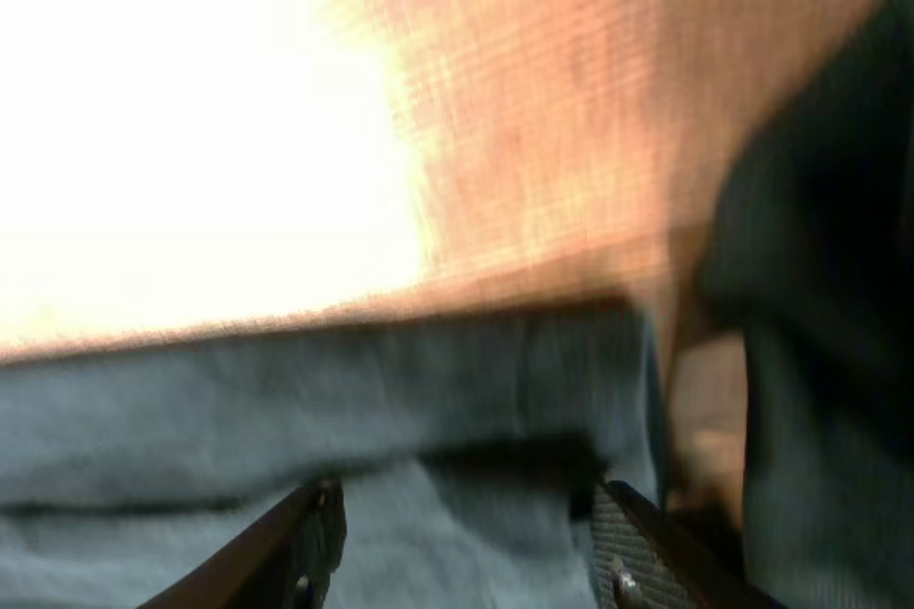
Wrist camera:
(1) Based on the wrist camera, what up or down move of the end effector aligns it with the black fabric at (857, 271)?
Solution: I'd say 4.4 centimeters up.
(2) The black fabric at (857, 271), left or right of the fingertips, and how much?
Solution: About 5.4 centimeters to the right, I think.
